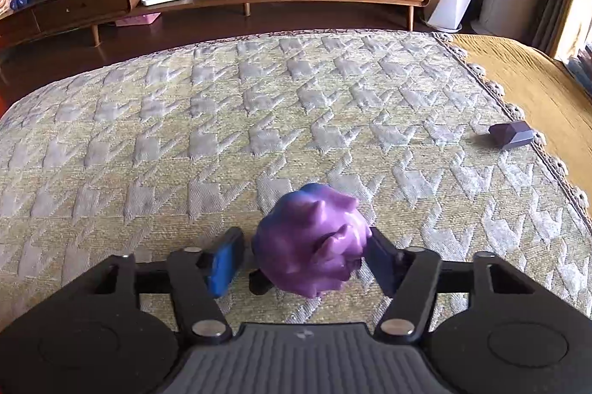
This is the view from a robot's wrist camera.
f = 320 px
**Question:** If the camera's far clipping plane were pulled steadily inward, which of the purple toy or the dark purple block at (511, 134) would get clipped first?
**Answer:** The dark purple block.

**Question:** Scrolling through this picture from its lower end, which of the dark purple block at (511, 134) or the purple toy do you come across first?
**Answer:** The purple toy.

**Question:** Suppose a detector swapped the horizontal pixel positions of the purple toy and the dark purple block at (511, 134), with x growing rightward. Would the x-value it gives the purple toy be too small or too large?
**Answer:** Too large.

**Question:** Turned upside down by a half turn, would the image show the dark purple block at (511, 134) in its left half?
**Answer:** Yes.

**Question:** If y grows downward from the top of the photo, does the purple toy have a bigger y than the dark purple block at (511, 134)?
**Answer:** Yes.

